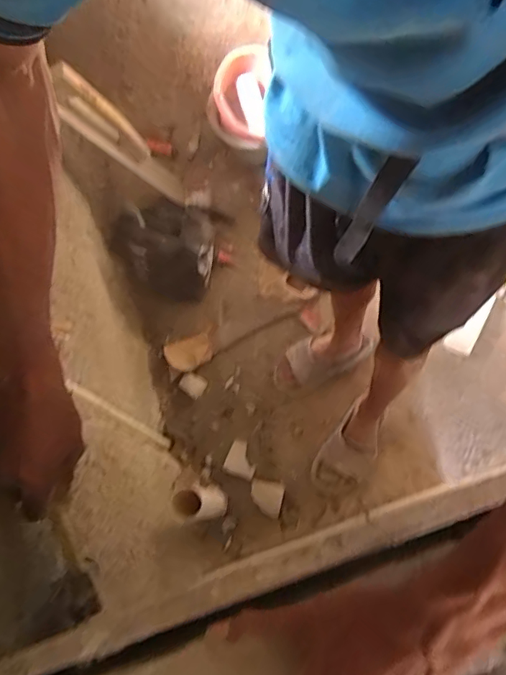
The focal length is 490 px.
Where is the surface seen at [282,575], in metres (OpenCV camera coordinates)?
(0.021, 0.167, 0.347)

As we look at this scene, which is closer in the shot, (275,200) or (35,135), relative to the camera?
(35,135)

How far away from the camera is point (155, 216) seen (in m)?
1.414

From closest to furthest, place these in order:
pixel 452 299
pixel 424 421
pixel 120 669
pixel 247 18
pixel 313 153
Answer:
1. pixel 120 669
2. pixel 313 153
3. pixel 452 299
4. pixel 424 421
5. pixel 247 18

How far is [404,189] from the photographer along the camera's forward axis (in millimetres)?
433

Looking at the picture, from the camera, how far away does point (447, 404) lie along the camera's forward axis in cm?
126.5

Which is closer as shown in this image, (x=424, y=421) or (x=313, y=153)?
(x=313, y=153)

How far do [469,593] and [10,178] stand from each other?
15.34 inches

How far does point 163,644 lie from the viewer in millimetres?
344

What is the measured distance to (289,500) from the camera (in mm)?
1202

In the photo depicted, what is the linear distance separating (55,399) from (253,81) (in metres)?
1.277

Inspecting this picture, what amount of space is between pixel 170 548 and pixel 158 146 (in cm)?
118.7

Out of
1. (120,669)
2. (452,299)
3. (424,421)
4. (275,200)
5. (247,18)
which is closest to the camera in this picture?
(120,669)

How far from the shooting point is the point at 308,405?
128.9cm

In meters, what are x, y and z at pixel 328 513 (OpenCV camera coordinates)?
(0.182, 0.425, 1.192)

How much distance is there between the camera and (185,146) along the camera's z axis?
1.591m

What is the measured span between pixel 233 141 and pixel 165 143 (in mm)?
282

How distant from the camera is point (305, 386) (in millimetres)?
1307

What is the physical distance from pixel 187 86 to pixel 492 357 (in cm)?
119.9

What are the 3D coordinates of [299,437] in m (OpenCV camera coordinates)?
(0.120, 0.255, 1.262)

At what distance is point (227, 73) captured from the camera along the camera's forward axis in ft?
4.398

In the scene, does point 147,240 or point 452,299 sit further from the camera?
point 147,240

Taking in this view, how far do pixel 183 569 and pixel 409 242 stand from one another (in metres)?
0.906
